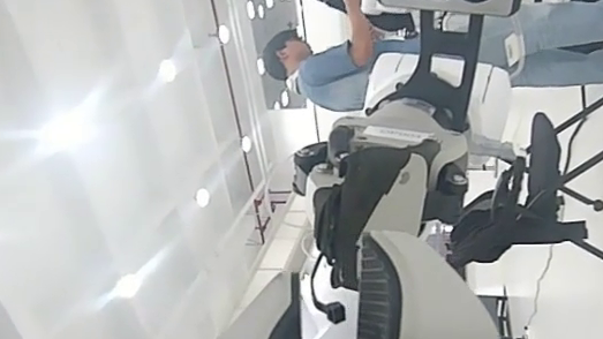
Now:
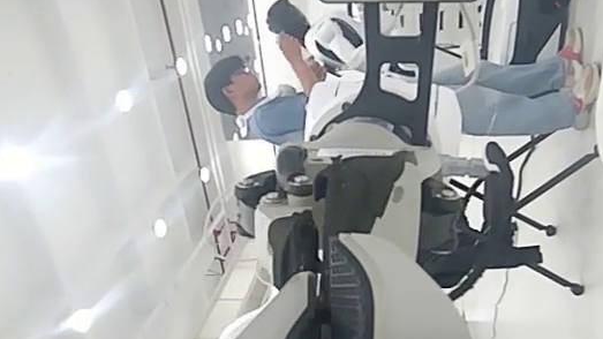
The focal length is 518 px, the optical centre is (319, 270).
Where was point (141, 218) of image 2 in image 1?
[184, 187]
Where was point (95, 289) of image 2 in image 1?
[140, 256]
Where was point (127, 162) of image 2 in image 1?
[170, 131]
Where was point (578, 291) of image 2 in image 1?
out of view
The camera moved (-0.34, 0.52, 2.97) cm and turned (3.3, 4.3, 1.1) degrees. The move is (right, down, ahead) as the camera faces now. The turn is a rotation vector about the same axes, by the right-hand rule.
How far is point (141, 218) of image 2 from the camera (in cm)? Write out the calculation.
In image 1: (184, 187)
Lens distortion: small
Corrected for the turn = (184, 187) rotated by (-3.3, -4.3, -1.1) degrees = (141, 219)
Shift in y = 219 − 218 = 1 px, too small to triangulate
Estimated depth ≈ 537.8 cm
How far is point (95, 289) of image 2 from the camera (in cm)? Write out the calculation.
In image 1: (140, 256)
Lens distortion: small
Corrected for the turn = (140, 256) rotated by (-3.3, -4.3, -1.1) degrees = (95, 290)
Shift in y = 290 − 289 = 1 px, too small to triangulate
Estimated depth ≈ 472.9 cm
